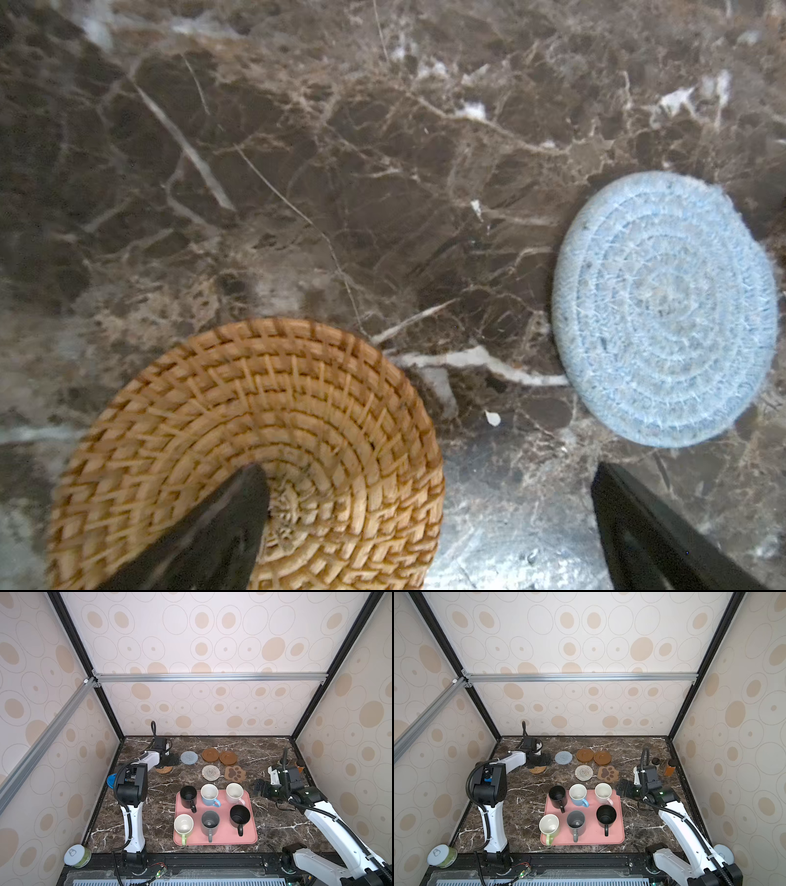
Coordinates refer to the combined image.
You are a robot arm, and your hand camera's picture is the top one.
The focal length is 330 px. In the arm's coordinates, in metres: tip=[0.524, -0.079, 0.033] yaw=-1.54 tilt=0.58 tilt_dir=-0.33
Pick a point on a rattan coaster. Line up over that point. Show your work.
Rattan coaster: pixel (249, 435)
Where the gripper would land: (417, 466)
Gap right in the picture: about -0.051 m
Gap up in the picture: about 0.014 m
Picture right, in the arm's axes = (cos(yaw), sin(yaw)) = (cos(-1.54), sin(-1.54)) = (0.031, -1.000)
Picture up, in the arm's axes = (-sin(yaw), cos(yaw)) = (1.000, 0.031)
Move = gap right * picture right + gap up * picture up = -0.051 * (0.031, -1.000) + 0.014 * (1.000, 0.031) = (0.012, 0.051) m
Target = tip + move = (0.524, -0.079) + (0.012, 0.051) = (0.536, -0.028) m
Distance to move = sqrt(0.012^2 + 0.051^2) = 0.052 m
Lined up to begin with (within 0.02 m)? 0.052 >= 0.02, so no
